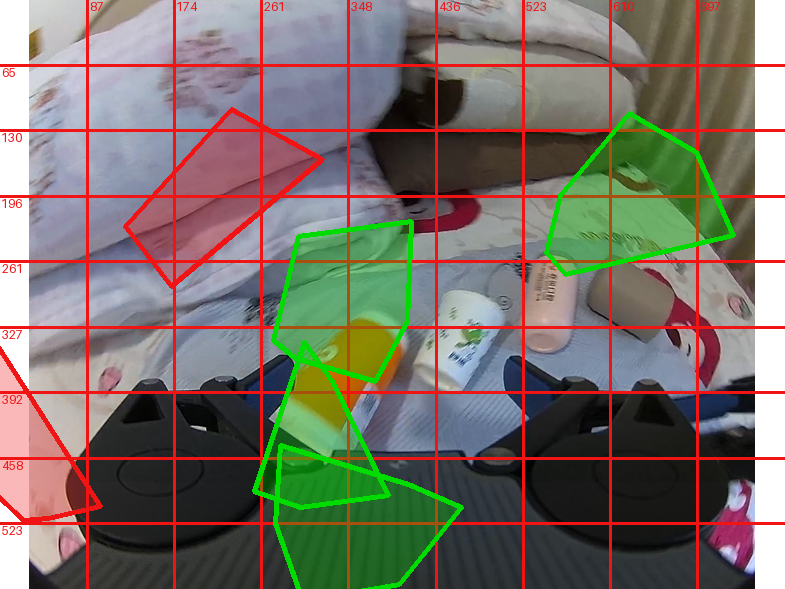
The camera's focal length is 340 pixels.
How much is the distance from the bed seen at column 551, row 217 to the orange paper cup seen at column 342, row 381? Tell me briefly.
Somewhere around 45.1 centimetres.
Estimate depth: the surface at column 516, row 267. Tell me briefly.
42.3 centimetres or so.
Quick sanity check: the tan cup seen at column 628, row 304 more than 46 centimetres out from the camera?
Nope
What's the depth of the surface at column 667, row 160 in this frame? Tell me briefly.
The depth is 83.1 centimetres.
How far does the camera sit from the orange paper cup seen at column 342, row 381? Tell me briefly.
24.7 centimetres, roughly.
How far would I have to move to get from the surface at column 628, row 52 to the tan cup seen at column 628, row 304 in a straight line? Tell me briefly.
They're about 51.4 centimetres apart.
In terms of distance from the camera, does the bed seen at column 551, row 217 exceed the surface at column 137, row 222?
Yep
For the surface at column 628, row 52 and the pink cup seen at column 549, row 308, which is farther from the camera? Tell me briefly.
I think the surface at column 628, row 52.
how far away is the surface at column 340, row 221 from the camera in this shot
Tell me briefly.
I'd say 35.5 centimetres.
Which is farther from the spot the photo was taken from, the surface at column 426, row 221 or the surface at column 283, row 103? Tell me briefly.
Looks like the surface at column 426, row 221.
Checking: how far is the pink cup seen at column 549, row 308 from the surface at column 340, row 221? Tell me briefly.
Estimated: 23.5 centimetres.
